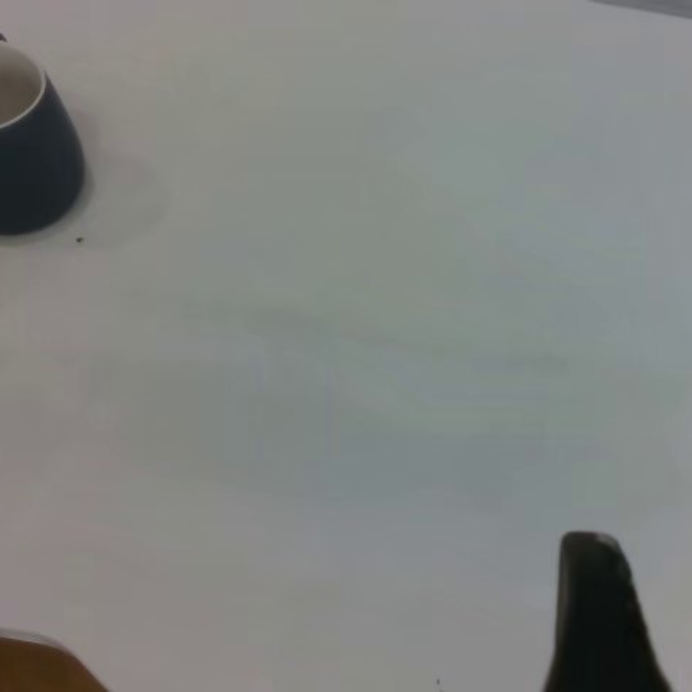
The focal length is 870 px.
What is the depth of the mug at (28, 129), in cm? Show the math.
Real size ~ 10.4 cm
Edges: (28, 56), (28, 232)
Apparent size = 232 - 56 = 176 px
Depth = focal length * real size / apparent size = 870 * 10.4 / 176 = 51.4 cm
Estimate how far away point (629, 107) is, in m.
0.649
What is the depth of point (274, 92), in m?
0.622
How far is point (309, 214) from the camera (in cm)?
57.5
